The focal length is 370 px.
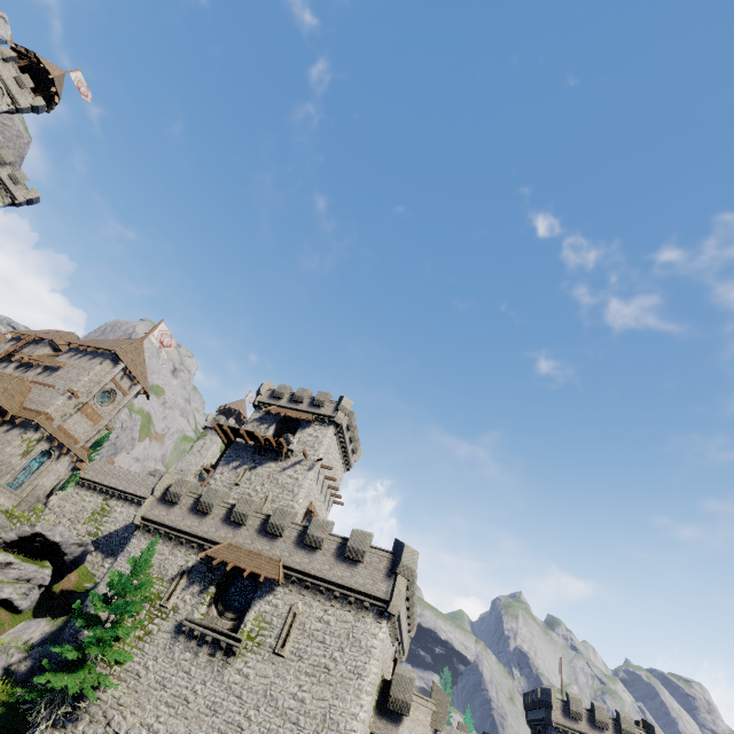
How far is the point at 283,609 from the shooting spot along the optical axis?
23125 millimetres

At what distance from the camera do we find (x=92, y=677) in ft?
63.6

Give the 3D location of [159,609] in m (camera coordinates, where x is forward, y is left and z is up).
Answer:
(23.77, 13.41, -15.71)

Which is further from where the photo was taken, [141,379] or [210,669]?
[141,379]

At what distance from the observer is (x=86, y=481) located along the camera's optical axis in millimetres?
46188

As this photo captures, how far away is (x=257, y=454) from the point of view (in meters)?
37.8

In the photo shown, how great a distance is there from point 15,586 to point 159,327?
2871cm

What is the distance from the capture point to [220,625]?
2309 cm

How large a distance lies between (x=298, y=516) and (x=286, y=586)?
33.4 ft

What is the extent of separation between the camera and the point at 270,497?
112 ft

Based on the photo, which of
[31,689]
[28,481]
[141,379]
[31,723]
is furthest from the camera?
[141,379]

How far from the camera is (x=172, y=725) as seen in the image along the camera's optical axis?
64.9 ft

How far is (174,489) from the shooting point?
28.8m

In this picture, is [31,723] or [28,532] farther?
[28,532]

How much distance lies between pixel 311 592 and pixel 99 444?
3447 centimetres

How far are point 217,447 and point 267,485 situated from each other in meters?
48.1

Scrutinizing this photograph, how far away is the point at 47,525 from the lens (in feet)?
98.0

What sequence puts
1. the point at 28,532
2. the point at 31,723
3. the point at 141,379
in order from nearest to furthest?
the point at 31,723, the point at 28,532, the point at 141,379

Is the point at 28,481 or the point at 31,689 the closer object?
the point at 31,689

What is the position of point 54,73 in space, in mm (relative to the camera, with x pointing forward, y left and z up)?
(52531, 44734, 41943)

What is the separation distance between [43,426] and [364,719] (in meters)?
33.6

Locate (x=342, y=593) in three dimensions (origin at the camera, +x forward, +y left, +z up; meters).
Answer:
(23.23, 1.56, -14.34)

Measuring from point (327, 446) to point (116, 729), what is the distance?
2380 cm
